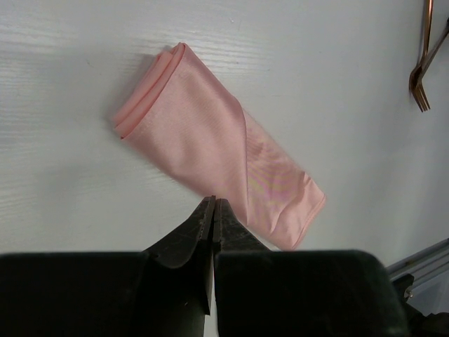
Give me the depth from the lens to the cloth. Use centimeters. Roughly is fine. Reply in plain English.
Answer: The depth of the cloth is 21 cm.
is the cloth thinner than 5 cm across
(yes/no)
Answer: No
